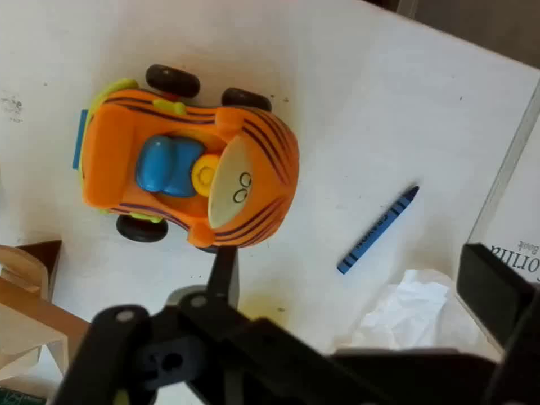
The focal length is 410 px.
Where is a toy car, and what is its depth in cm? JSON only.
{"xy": [271, 160], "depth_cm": 20.9}
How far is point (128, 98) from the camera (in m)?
0.19
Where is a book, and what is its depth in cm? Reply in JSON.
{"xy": [535, 185], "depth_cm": 33.3}
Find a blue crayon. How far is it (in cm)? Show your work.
Position in the image: (378, 230)
Endpoints: (339, 271), (417, 185)
Span in pixels = √((417 − 339)² + (271 − 185)²) = 116 px
True span ≈ 8.5 cm
Distance from the camera = focal length × true span ÷ span in pixels = 410 × 8.5 ÷ 116 = 30.0 cm
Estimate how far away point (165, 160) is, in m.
0.20
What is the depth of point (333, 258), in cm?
30.3
